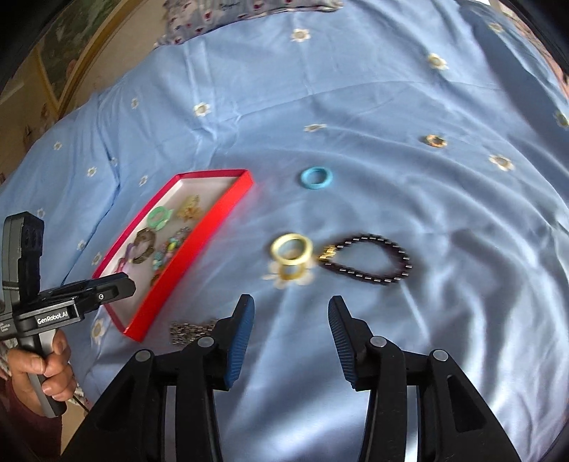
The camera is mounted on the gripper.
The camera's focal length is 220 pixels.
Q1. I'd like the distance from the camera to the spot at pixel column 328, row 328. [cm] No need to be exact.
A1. The depth is 15 cm.

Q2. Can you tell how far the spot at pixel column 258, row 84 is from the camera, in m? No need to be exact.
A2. 0.43 m or so.

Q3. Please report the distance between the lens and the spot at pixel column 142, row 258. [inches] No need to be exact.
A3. It's 11 in away.

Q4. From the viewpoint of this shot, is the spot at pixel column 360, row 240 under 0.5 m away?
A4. yes

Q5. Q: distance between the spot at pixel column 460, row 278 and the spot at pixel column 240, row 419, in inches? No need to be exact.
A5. Close to 7 in.

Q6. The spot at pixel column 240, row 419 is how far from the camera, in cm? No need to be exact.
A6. It's roughly 11 cm from the lens.

